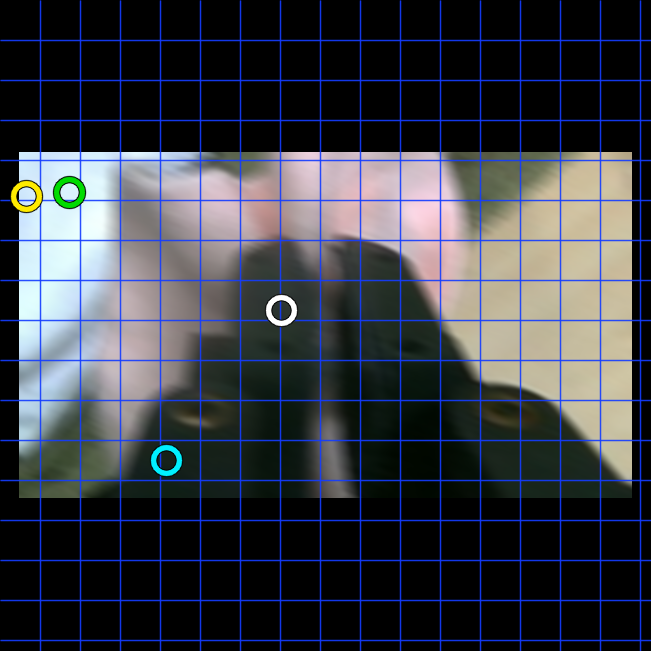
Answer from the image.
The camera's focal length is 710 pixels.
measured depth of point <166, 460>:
6 centimetres
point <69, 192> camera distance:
27 centimetres
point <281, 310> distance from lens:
9 centimetres
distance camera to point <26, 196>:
26 centimetres
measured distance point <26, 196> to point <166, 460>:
23 centimetres
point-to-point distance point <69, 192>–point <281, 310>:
21 centimetres
